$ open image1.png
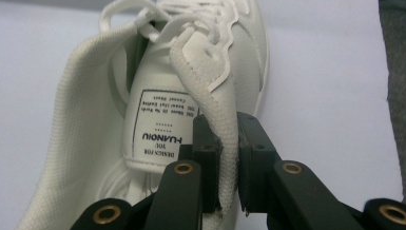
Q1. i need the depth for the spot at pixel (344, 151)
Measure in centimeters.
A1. It's roughly 17.4 cm from the lens.

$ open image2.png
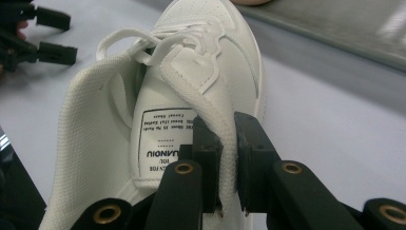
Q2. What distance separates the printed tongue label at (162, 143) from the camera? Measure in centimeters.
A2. 11.5 cm or so.

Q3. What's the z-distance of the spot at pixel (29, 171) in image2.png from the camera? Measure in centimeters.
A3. Its depth is about 22.2 cm.

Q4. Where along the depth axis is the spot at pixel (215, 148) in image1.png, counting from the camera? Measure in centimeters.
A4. Depth: 7.9 cm.

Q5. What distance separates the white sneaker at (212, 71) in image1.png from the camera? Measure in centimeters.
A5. About 9.8 cm.

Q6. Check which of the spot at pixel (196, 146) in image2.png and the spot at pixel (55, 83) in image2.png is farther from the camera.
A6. That's the spot at pixel (55, 83) in image2.png.

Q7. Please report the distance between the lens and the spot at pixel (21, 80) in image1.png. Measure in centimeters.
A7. The camera is 23.7 cm from the spot at pixel (21, 80) in image1.png.

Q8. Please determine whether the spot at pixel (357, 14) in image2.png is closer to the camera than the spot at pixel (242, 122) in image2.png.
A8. nope

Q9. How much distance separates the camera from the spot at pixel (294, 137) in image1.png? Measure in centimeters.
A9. The spot at pixel (294, 137) in image1.png sits about 18.2 cm away.

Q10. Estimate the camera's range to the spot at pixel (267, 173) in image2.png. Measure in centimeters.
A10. 7.5 cm from the camera.

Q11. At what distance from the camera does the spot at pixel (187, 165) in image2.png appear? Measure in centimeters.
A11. Looks like 7.4 cm.

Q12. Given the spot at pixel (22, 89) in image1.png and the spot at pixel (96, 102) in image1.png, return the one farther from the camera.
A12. The spot at pixel (22, 89) in image1.png is further.

